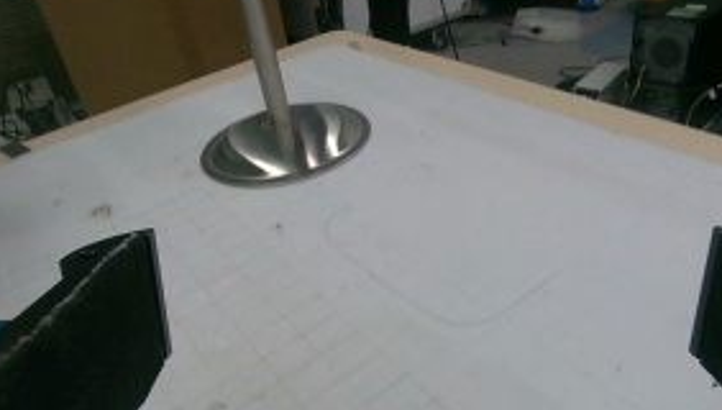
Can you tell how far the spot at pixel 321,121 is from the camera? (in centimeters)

48.9 centimeters

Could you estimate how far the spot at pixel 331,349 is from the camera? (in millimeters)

280 millimeters

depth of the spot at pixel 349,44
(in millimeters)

729 millimeters

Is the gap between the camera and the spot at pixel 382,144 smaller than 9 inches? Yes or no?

No

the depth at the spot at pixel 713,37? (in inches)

57.8 inches

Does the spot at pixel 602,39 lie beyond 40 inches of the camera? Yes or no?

Yes

